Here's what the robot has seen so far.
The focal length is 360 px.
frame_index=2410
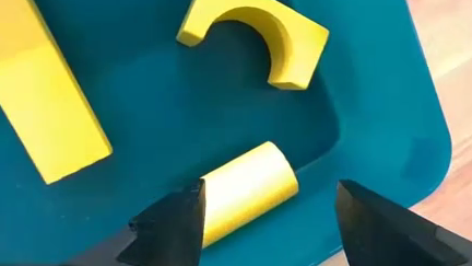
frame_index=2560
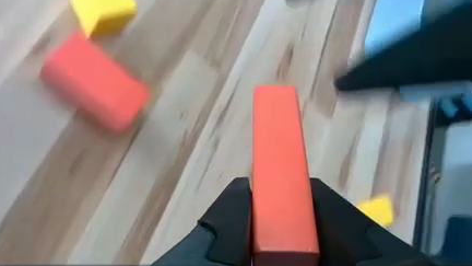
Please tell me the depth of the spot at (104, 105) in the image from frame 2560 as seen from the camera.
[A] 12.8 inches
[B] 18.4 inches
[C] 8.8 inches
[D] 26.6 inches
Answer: [C]
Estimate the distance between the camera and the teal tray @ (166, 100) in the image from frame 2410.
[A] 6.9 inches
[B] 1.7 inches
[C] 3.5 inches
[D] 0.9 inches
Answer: [A]
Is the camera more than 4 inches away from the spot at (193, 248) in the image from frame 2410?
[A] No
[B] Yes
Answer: [A]
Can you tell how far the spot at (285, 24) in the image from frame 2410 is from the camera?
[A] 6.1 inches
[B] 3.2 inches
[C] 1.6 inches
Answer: [A]
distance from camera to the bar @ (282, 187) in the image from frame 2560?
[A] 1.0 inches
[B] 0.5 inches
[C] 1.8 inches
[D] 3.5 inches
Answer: [D]
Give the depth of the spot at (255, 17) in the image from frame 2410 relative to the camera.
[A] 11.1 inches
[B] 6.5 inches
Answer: [B]
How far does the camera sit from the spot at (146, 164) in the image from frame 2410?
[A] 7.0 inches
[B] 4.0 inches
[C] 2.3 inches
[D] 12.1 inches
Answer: [A]
